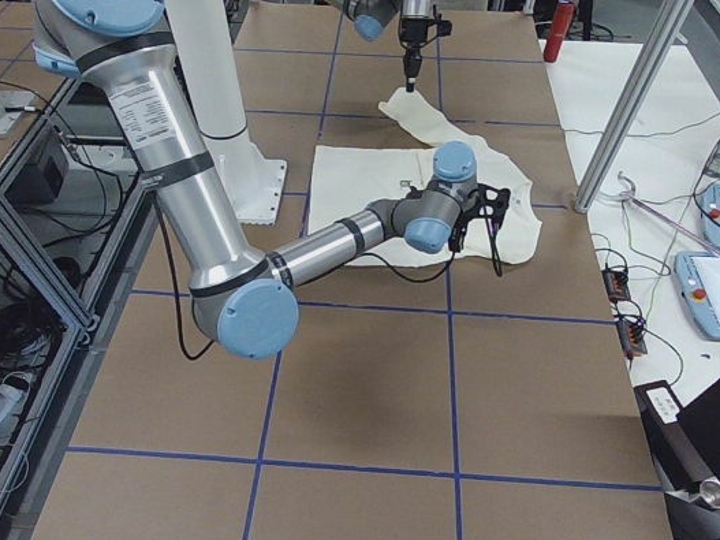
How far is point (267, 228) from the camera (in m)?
1.400
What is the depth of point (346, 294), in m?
1.274
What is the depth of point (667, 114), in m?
1.919
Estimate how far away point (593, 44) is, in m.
2.192
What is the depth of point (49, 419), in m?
1.983
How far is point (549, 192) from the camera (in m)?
1.501
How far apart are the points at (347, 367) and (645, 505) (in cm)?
65.5
